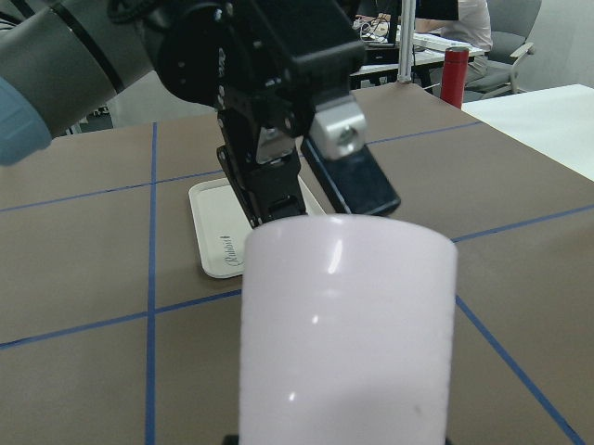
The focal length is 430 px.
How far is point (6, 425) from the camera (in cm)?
46.4
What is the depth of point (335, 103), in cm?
21.0
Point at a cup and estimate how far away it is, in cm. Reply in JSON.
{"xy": [349, 294], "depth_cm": 14.7}
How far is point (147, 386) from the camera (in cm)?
49.3
